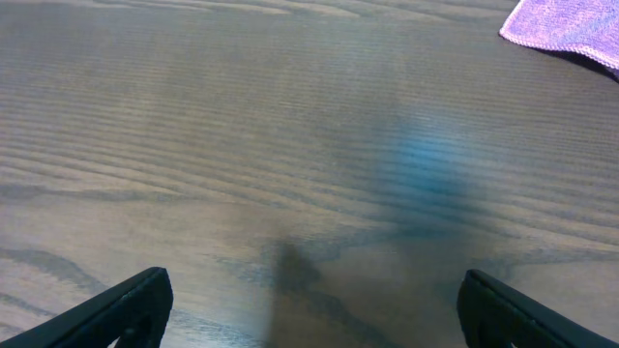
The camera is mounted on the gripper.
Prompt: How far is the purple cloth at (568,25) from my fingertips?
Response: 28.7 cm away.

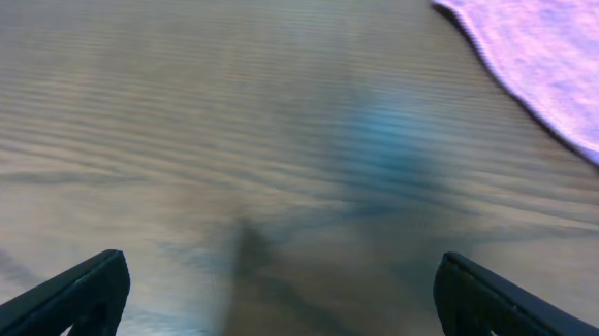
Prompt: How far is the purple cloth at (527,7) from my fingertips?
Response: 27.3 cm away.

